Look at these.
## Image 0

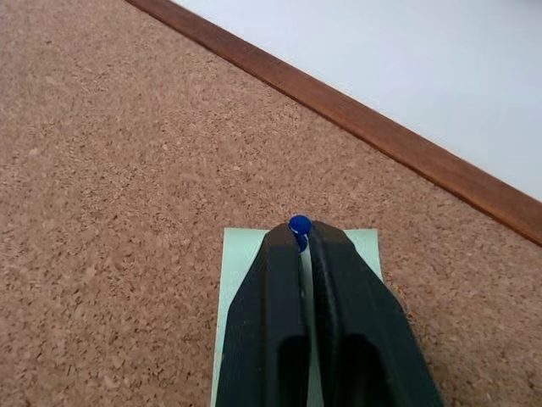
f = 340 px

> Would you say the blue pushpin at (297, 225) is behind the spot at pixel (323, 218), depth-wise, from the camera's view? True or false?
False
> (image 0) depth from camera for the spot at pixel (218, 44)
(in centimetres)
17.7 centimeters
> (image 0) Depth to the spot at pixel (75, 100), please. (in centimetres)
14.8 centimeters
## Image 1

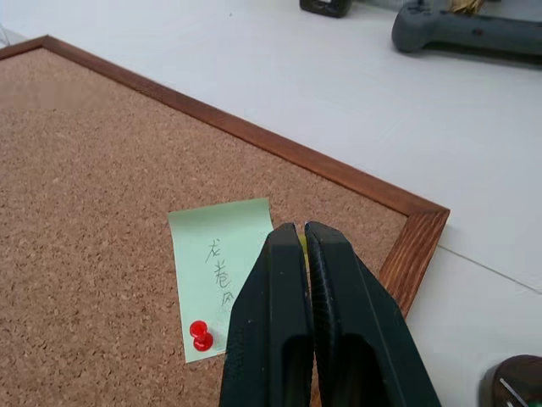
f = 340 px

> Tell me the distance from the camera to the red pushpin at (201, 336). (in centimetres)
12.8 centimeters
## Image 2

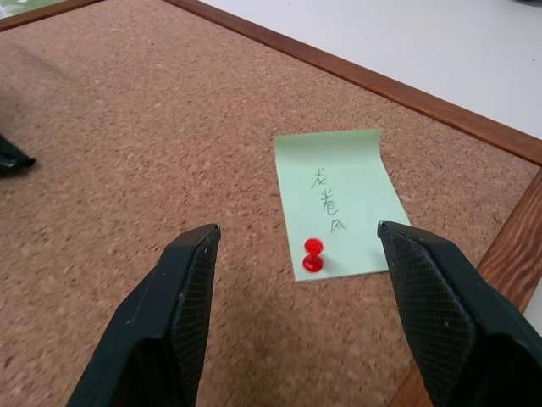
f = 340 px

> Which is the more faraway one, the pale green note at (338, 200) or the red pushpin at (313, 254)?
The pale green note
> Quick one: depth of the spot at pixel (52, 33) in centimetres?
26.4 centimeters
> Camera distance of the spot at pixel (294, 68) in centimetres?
22.3 centimeters
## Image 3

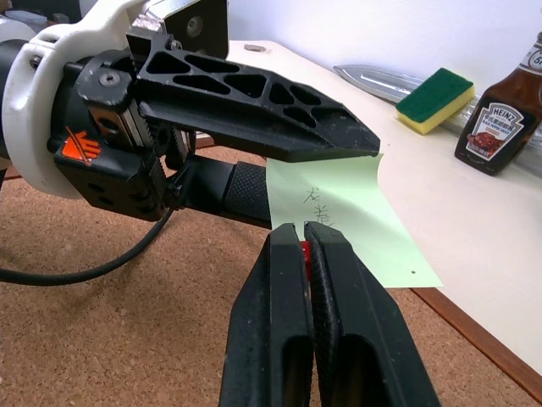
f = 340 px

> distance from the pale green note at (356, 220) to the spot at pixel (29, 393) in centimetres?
16.6 centimeters
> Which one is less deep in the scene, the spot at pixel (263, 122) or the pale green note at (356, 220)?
The spot at pixel (263, 122)
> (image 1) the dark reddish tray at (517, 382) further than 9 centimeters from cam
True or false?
True
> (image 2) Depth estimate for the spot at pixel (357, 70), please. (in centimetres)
21.7 centimeters
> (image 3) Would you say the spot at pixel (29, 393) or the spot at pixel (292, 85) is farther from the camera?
The spot at pixel (29, 393)
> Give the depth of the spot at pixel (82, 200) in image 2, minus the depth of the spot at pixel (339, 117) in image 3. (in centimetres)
3.7 centimeters
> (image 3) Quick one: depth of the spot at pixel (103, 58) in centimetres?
11.0 centimeters
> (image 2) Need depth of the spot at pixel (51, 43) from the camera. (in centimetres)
25.1 centimeters
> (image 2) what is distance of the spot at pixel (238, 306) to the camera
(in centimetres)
11.7 centimeters
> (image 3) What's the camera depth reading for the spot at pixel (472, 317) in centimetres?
24.8 centimeters
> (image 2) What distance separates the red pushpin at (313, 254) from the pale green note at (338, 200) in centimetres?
3.6 centimeters
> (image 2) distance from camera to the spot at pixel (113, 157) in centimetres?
16.6 centimeters
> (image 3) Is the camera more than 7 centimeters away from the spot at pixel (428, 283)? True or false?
True
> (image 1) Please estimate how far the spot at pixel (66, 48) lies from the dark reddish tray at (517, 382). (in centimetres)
41.1 centimeters
